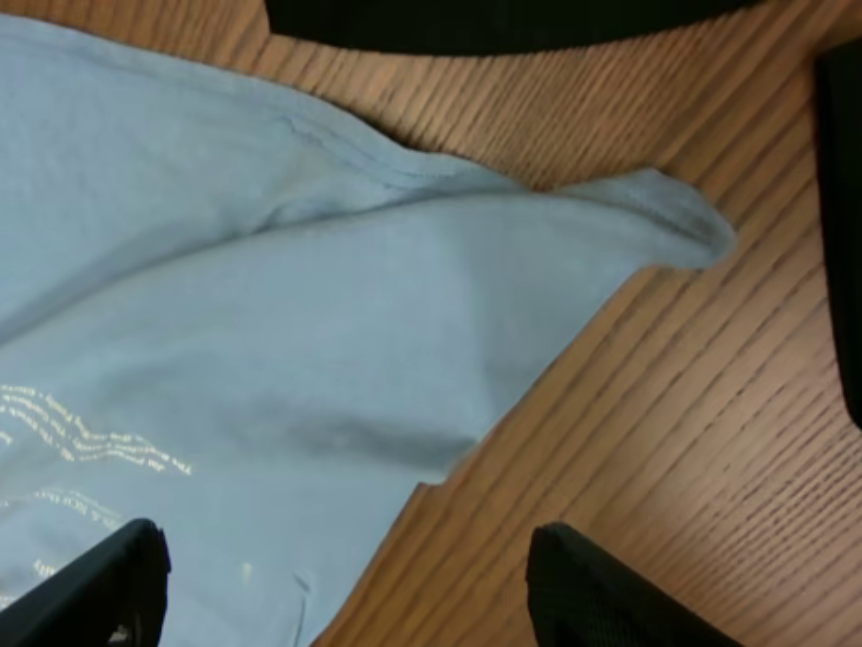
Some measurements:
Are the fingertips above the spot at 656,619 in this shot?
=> yes
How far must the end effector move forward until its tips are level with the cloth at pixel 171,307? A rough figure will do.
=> 19 cm
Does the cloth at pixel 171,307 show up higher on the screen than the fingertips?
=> yes
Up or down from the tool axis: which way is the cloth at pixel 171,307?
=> down
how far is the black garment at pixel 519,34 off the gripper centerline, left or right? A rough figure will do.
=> right: 6 cm
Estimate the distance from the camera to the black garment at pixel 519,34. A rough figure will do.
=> 21 cm
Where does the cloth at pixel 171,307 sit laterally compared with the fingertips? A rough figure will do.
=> left: 8 cm
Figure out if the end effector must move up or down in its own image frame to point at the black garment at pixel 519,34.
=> up
